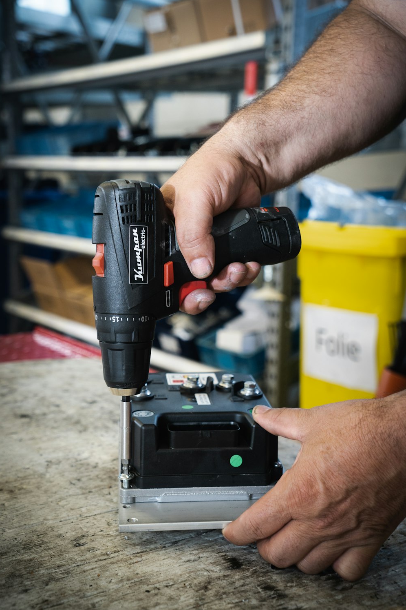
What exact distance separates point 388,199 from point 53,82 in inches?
68.6

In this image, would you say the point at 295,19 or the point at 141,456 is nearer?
the point at 141,456

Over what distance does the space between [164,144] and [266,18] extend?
0.60 meters

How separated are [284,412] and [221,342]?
4.37 ft

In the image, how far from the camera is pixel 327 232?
1593 millimetres

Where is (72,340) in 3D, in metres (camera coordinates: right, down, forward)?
(-0.46, 0.13, 1.83)

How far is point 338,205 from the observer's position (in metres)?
1.70

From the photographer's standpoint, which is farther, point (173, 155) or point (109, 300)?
point (173, 155)

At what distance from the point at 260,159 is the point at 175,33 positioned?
1.64 m

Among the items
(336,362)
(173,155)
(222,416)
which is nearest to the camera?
(222,416)

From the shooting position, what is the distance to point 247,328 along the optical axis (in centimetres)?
194

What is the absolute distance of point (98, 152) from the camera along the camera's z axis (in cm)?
242

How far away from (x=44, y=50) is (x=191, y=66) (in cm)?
206

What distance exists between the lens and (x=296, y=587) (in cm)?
55

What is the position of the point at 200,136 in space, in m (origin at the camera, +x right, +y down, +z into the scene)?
(-0.01, -0.68, 2.09)

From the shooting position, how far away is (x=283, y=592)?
54 centimetres

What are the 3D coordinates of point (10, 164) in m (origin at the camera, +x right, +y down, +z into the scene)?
(-1.08, -0.79, 2.92)

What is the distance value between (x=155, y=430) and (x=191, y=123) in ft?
10.7

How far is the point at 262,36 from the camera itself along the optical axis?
5.56ft

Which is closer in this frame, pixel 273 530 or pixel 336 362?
pixel 273 530

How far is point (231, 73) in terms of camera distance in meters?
2.42

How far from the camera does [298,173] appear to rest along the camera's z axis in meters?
0.93

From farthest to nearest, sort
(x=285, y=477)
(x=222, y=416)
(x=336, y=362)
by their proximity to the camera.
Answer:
(x=336, y=362), (x=222, y=416), (x=285, y=477)
